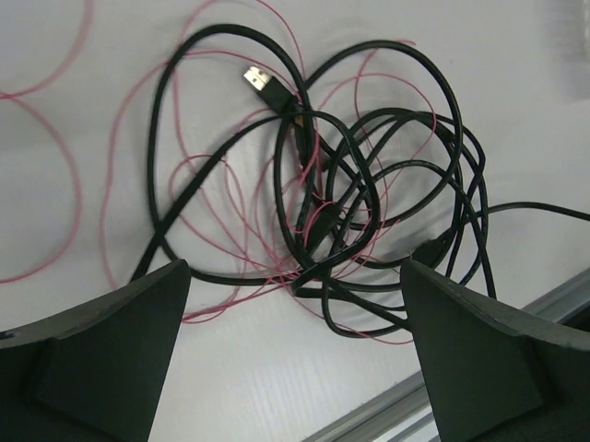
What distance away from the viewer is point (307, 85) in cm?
24.4

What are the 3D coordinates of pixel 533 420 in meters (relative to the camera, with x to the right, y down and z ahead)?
(0.045, 0.037, 0.068)

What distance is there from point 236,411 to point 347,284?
12.2 centimetres

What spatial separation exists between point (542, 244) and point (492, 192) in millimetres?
102

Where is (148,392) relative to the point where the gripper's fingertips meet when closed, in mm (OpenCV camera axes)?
(-44, 34, -39)

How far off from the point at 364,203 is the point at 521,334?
0.210 metres

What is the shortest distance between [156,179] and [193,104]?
5.1cm

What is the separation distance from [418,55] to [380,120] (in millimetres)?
52

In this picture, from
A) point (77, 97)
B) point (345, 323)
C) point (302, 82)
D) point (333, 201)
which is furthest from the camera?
point (345, 323)

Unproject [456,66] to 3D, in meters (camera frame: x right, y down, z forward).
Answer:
(0.135, -0.135, 0.303)

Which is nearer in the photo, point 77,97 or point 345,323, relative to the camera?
point 77,97

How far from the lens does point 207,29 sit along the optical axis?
0.706ft

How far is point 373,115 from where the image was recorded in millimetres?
268

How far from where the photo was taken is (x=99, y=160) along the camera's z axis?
0.668ft

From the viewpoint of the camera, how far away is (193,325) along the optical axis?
9.34 inches

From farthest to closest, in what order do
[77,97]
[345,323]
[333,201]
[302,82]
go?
[345,323] → [333,201] → [302,82] → [77,97]

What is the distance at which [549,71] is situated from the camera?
13.86 inches

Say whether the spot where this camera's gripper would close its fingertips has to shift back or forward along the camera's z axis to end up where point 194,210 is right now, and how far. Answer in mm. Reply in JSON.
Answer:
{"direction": "forward", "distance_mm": 79}

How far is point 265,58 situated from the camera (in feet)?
0.772

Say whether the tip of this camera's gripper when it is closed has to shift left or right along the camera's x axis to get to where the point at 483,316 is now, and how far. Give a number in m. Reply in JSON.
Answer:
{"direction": "right", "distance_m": 0.047}

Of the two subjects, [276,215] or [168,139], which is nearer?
[168,139]

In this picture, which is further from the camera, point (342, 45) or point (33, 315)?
point (342, 45)

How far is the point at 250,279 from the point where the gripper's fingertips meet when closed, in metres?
0.105

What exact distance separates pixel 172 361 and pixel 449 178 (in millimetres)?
236

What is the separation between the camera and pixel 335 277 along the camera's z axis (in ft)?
0.907

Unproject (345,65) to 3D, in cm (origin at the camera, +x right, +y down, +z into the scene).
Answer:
(3.5, -11.6, 26.0)

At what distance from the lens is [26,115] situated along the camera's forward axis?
0.615 feet
